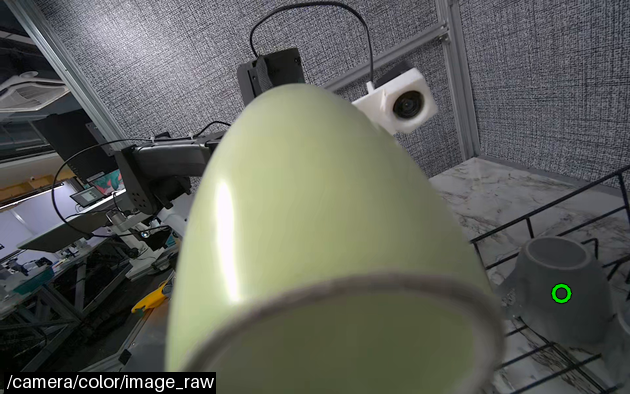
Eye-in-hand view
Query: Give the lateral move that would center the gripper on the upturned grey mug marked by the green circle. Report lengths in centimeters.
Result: 28.8 cm to the right
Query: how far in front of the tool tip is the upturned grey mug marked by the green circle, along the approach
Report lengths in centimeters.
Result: 11.5 cm
